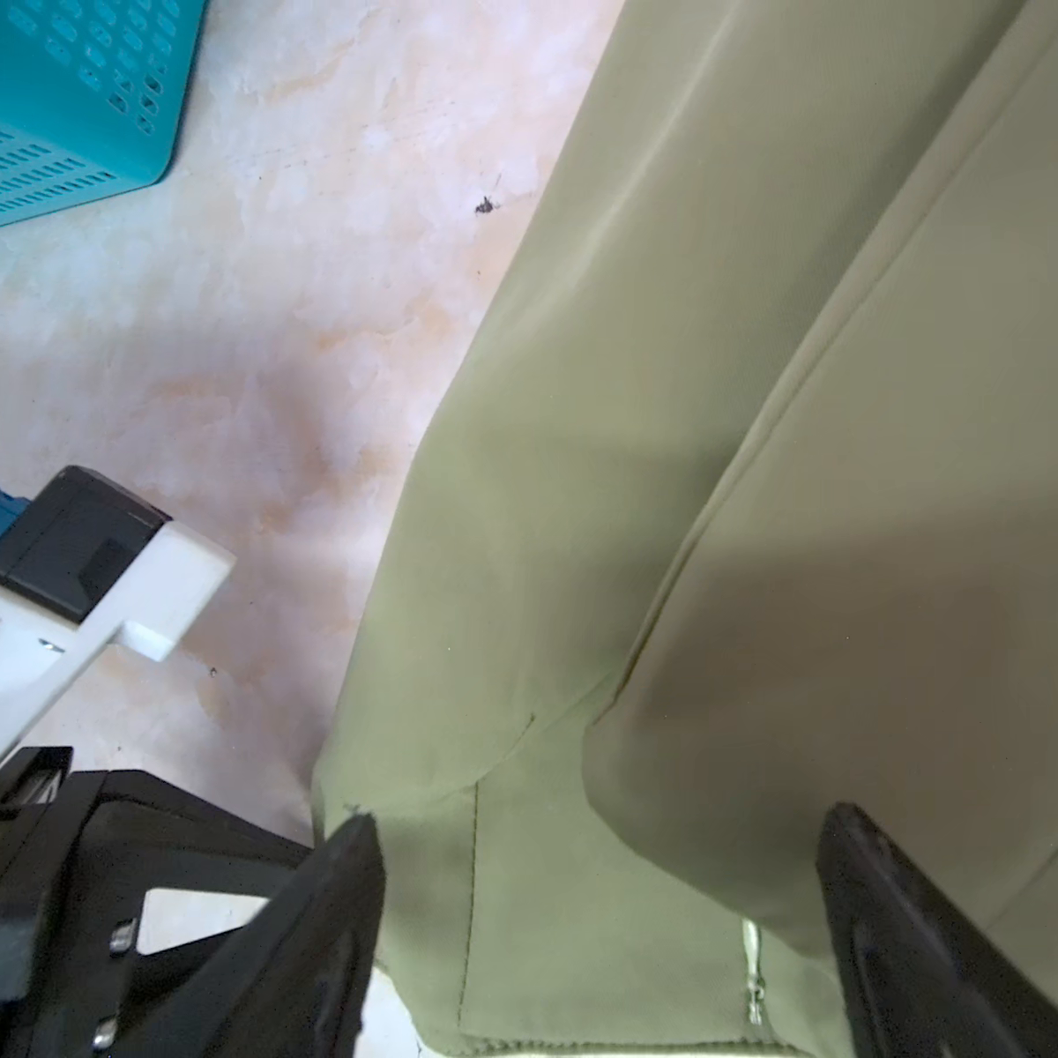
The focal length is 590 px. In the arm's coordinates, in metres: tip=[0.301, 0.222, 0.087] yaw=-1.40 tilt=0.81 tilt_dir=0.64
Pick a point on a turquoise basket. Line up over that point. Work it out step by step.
Turquoise basket: at (10, 108)
Spot straight below the gripper: (714, 765)
Offset right in the picture ≈ -0.272 m
Offset up in the picture ≈ 0.242 m
Picture right, in the arm's axes = (cos(yaw), sin(yaw)) = (cos(-1.40), sin(-1.40)) = (0.170, -0.985)
Picture up, in the arm's axes = (-sin(yaw), cos(yaw)) = (0.985, 0.170)
Move = offset right * picture right + offset up * picture up = -0.272 * (0.170, -0.985) + 0.242 * (0.985, 0.170) = (0.192, 0.309) m
Goal = tip + move = (0.301, 0.222) + (0.192, 0.309) = (0.493, 0.531) m
Distance to move = sqrt(0.192^2 + 0.309^2) = 0.364 m
Already lined up (within 0.02 m)? 0.364 >= 0.02, so no
